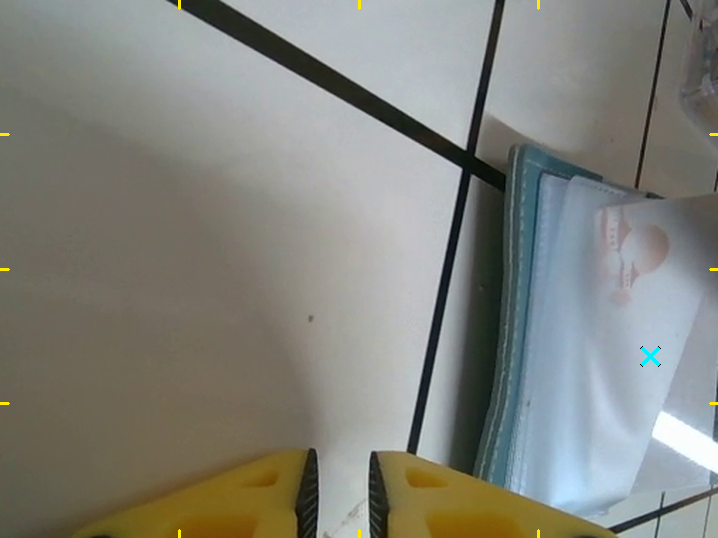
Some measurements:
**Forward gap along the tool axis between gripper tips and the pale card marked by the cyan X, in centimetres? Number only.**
5.4

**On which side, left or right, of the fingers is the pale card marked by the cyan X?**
right

